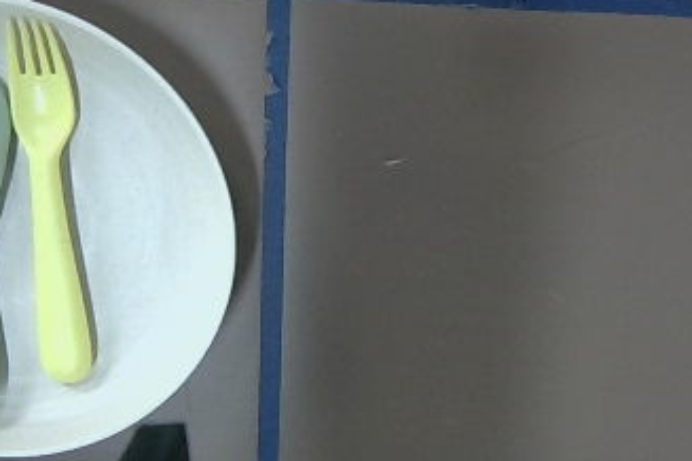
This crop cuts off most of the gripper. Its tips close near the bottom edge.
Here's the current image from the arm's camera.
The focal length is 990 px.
The pale yellow fork lies ahead of the gripper tips, along the gripper axis, by 25.4 cm.
Centering the tool tip on the pale yellow fork calls for a sideways translation of 16.9 cm to the left.
